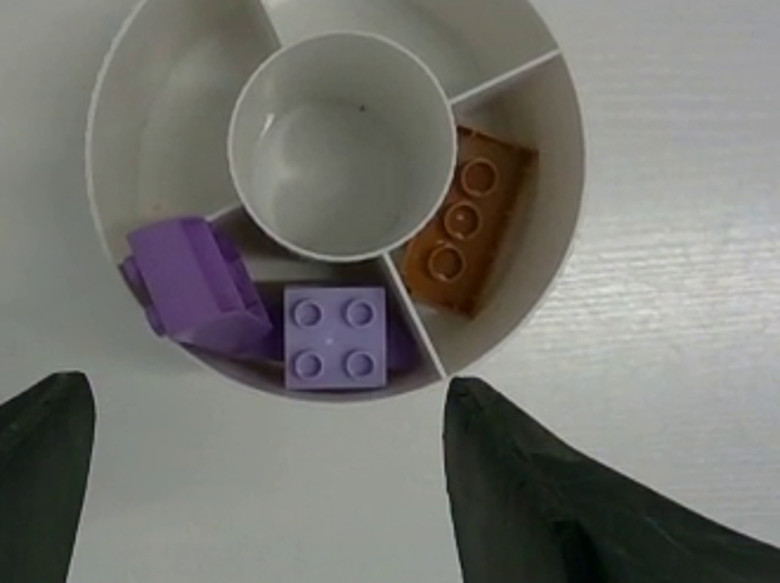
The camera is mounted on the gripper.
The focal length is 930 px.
Treated as a south-up map, would the round cup lie to the north of the pale purple square brick at pixel 336,338?
Answer: no
During a right-to-left gripper sweep in the camera's view, is the orange brick at pixel 466,213 reached before or after the gripper's present spot?
Answer: before
In the camera's image, would moving the orange brick at pixel 466,213 straight to the right head it toward the round cup?
Answer: no
Cropping away the upper part of the picture bit by bit, which of the darker purple brick at pixel 195,279 or the round cup is the last to remain?
Answer: the darker purple brick
